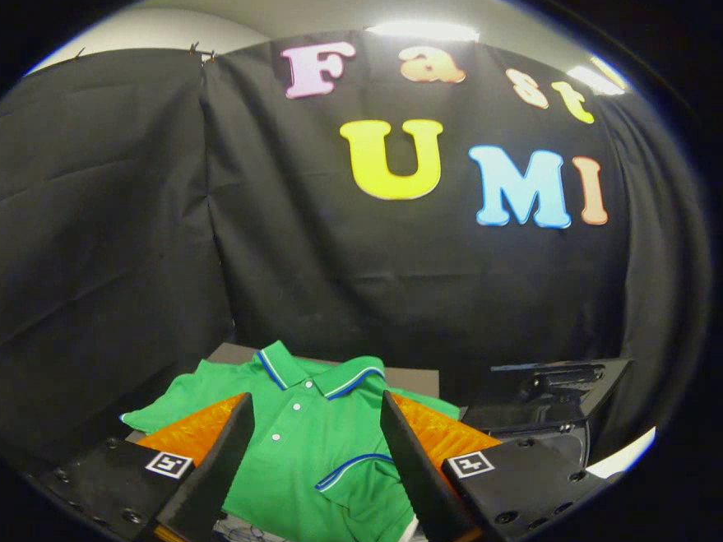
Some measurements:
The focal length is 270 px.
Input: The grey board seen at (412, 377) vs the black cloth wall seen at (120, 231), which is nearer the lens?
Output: The grey board.
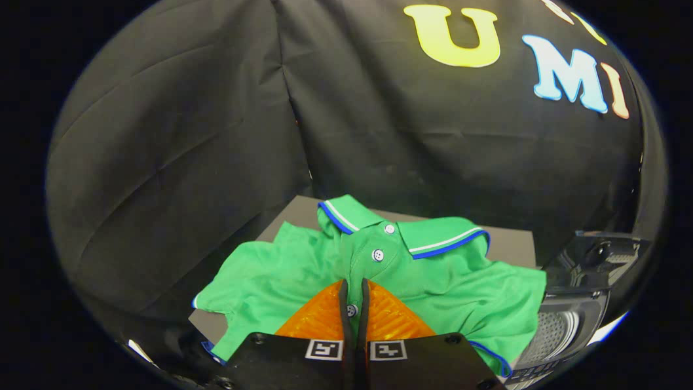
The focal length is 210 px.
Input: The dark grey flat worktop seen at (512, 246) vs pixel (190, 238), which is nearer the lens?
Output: The dark grey flat worktop seen at (512, 246).
